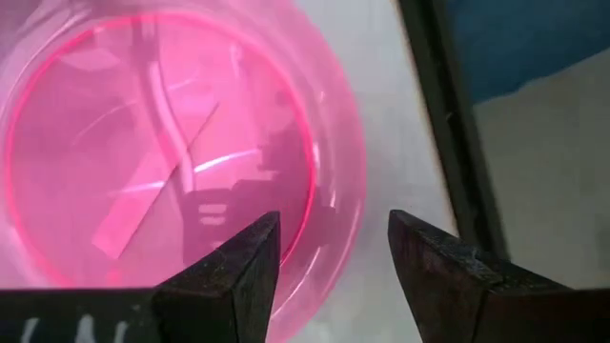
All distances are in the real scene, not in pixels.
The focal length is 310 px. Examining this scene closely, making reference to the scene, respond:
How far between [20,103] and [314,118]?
111 mm

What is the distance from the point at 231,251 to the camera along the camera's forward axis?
0.244 feet

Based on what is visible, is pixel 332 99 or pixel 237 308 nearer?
pixel 237 308

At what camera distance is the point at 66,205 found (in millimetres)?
117

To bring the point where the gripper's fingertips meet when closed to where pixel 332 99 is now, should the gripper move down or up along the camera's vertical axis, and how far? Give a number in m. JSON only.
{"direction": "up", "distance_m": 0.048}

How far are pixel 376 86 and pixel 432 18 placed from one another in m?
0.036

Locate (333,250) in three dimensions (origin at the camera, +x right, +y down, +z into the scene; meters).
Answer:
(0.010, 0.029, 0.121)

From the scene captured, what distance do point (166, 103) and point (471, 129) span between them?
0.120m

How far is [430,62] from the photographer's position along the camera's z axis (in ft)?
0.396

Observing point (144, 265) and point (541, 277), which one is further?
point (144, 265)

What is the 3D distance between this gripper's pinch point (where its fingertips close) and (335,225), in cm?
1.1

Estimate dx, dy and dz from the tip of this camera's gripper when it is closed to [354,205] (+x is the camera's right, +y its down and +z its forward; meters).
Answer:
(0.008, -0.007, 0.011)

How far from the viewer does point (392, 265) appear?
12.1 cm

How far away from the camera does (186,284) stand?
0.059 meters

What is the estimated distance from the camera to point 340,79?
11.8cm

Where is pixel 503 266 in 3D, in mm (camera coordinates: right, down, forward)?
(42, 20, 66)

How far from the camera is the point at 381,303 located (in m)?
0.122

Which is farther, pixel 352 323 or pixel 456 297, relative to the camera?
pixel 352 323

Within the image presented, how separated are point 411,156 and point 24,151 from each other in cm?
14.8

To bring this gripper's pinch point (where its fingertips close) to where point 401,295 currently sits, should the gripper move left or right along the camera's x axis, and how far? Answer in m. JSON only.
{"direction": "right", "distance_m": 0.027}

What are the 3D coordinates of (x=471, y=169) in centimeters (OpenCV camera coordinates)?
(6.6, -0.2, 12.4)

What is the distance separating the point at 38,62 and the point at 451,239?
6.10 inches

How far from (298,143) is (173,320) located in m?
0.087

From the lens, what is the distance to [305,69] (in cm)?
11.8

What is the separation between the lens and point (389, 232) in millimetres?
106
